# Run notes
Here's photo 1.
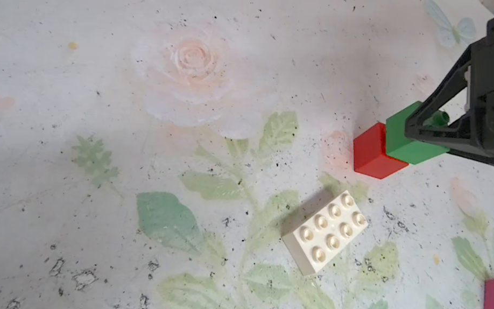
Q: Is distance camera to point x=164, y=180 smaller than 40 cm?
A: yes
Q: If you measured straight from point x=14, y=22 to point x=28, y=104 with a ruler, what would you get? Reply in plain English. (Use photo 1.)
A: The distance is about 6.1 cm.
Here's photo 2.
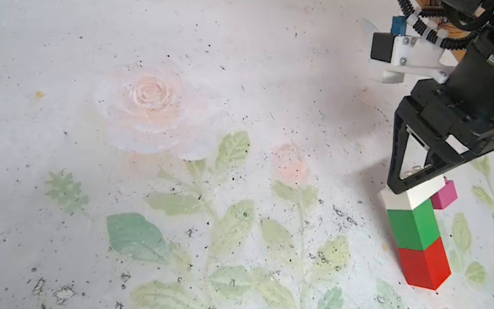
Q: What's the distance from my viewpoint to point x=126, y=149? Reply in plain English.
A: The camera is 32.3 cm from point x=126, y=149.
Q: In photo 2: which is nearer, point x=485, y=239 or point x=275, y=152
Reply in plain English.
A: Pretty sure it's point x=275, y=152.
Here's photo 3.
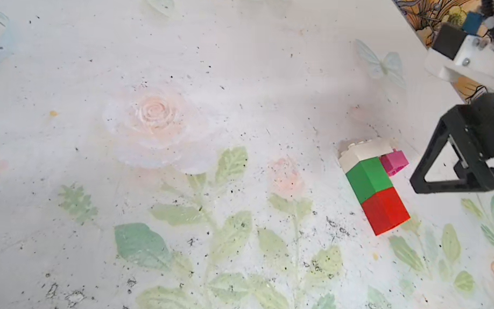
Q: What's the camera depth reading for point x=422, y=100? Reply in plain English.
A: Maybe 58.4 cm.
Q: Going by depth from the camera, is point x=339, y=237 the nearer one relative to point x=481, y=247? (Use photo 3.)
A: yes
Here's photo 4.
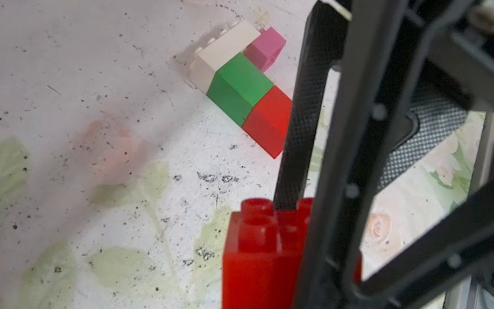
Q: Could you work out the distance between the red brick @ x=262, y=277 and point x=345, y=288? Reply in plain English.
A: I get 1.8 cm.
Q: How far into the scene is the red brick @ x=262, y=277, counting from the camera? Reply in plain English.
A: Estimated at 8.0 cm.
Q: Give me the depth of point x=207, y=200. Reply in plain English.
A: 27.2 cm.
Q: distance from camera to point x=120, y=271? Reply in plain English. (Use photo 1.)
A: It's roughly 23.5 cm from the lens.
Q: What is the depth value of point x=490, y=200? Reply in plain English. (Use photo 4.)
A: 7.1 cm or so.
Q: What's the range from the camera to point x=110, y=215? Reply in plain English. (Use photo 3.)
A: Roughly 32.0 cm.
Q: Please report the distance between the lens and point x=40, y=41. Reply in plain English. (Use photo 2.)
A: Maybe 34.0 cm.
